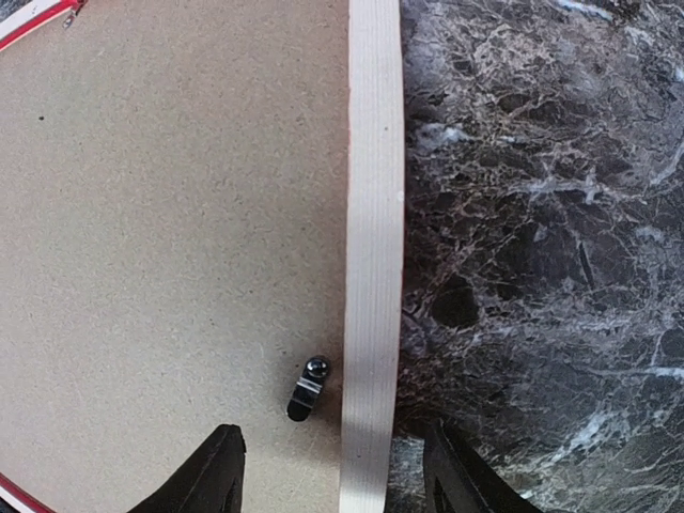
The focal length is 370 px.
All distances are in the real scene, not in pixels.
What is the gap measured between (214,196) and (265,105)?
36 millimetres

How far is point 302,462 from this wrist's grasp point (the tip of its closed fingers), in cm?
3.7

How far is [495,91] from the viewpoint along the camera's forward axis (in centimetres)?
10.7

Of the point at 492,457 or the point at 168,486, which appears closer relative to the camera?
the point at 168,486

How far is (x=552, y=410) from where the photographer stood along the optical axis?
0.11 metres

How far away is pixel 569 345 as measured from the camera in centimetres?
10.6

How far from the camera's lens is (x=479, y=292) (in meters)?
0.11

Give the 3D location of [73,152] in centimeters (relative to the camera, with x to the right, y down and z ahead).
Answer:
(-11.3, -4.6, 12.7)

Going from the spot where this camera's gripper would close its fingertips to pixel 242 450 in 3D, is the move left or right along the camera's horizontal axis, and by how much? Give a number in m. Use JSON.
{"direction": "left", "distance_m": 0.026}

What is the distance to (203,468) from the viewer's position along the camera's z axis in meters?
0.07

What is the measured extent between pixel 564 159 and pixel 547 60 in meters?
0.04

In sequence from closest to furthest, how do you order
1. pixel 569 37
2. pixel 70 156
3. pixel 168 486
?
1. pixel 168 486
2. pixel 569 37
3. pixel 70 156

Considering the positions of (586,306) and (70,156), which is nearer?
(586,306)

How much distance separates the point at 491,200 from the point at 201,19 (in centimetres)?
12.8

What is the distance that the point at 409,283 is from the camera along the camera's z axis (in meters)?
0.12

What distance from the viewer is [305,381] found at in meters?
0.12

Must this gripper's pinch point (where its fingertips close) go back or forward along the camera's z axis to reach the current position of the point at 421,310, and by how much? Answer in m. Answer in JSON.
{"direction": "forward", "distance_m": 0.022}

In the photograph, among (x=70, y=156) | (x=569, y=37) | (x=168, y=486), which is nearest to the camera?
(x=168, y=486)

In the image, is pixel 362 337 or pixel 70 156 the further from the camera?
pixel 70 156

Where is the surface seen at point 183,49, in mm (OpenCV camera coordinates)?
(-58, -81, 119)

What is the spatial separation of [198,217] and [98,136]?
0.205ft

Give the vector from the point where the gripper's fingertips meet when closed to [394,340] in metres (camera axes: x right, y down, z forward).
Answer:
(0.018, -0.027, 0.011)

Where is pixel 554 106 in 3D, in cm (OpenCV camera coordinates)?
(7.7, -5.2, 10.3)

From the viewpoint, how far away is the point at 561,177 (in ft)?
0.34

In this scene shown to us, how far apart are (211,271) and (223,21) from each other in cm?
9.5

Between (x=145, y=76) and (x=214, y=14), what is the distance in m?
0.04

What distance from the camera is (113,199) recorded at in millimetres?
125
